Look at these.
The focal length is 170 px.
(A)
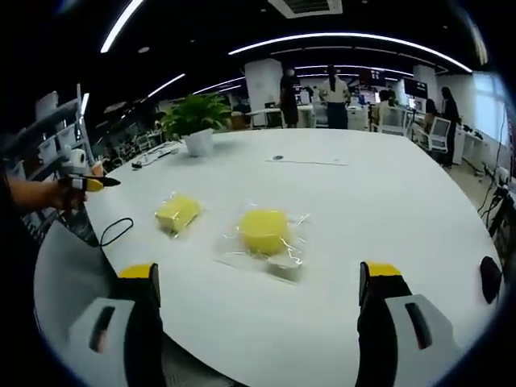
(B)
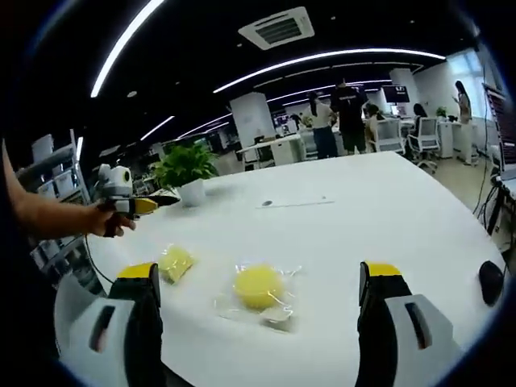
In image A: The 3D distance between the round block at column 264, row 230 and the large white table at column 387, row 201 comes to 28.5 cm.
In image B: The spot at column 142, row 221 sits 85.3 cm from the camera.
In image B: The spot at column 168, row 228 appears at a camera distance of 66.2 cm.
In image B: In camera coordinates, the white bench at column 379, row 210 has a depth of 38.1 cm.
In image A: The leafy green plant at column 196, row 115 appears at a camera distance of 71.1 cm.
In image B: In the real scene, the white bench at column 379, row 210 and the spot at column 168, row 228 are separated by 79.3 cm, point to point.
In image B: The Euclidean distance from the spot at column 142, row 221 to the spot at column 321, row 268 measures 101.2 cm.
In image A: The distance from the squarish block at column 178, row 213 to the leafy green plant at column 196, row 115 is 56.8 cm.
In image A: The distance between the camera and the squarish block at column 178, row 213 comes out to 33.9 cm.
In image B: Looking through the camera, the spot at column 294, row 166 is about 104.6 cm away.
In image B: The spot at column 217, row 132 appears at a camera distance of 533.9 cm.
